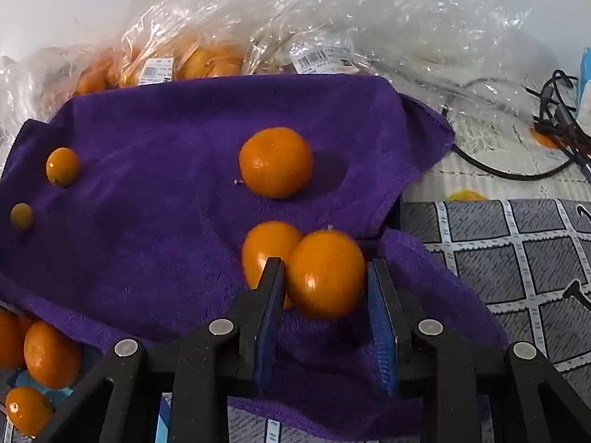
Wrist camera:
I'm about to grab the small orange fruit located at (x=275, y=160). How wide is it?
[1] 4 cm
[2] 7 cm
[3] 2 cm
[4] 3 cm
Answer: 1
